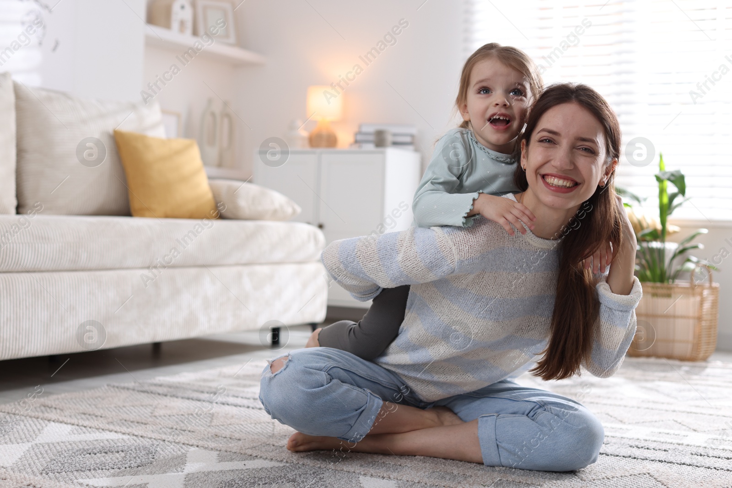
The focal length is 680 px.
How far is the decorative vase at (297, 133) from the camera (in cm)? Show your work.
Endpoints: (296, 119), (296, 148)
Actual size ≈ 16.8 cm
Size in the image = 148 − 119 = 29 px
Depth = focal length × actual size / size in the image = 680 × 16.8 / 29 = 393.9 cm
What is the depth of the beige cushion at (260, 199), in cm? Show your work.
Endpoints: (214, 200), (299, 206)
Actual size ≈ 32.2 cm
Size in the image = √((299 − 214)² + (206 − 200)²) = 85 px
Depth = focal length × actual size / size in the image = 680 × 32.2 / 85 = 257.6 cm
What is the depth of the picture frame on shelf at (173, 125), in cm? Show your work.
Endpoints: (172, 111), (172, 137)
Actual size ≈ 15.2 cm
Size in the image = 137 − 111 = 26 px
Depth = focal length × actual size / size in the image = 680 × 15.2 / 26 = 397.5 cm
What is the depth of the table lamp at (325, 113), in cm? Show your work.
Endpoints: (325, 85), (325, 147)
Actual size ≈ 35.4 cm
Size in the image = 147 − 85 = 62 px
Depth = focal length × actual size / size in the image = 680 × 35.4 / 62 = 388.3 cm
